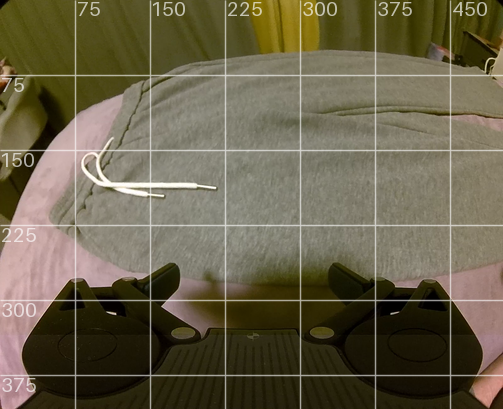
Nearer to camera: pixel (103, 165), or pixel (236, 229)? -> pixel (236, 229)
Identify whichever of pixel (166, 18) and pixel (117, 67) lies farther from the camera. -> pixel (117, 67)
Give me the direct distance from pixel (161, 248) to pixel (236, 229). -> around 3.1 inches
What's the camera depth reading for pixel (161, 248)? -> around 8.8 inches
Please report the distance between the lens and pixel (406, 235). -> around 7.8 inches
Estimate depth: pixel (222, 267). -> around 8.2 inches
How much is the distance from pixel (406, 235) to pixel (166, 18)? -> around 49.1 inches
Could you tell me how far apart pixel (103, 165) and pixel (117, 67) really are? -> around 43.2 inches
